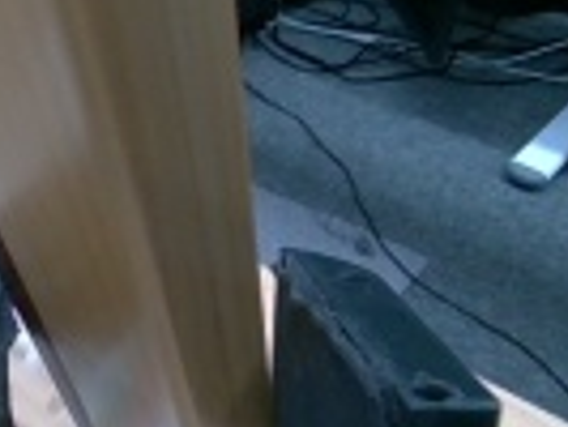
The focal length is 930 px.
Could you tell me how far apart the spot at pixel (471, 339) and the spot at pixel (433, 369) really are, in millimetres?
The direct distance between the spot at pixel (471, 339) and the spot at pixel (433, 369) works out to 1309 mm.
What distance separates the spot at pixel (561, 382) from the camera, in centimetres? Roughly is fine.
Relative to the camera, the spot at pixel (561, 382) sits at a depth of 132 cm.
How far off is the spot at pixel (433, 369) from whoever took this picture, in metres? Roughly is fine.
Relative to the camera, the spot at pixel (433, 369) sits at a depth of 0.08 m.
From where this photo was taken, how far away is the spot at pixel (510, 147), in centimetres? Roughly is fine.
The spot at pixel (510, 147) lies at roughly 174 cm from the camera.
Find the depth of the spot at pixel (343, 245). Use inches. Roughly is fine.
The spot at pixel (343, 245) has a depth from the camera of 58 in.
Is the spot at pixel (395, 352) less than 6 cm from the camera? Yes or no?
No.
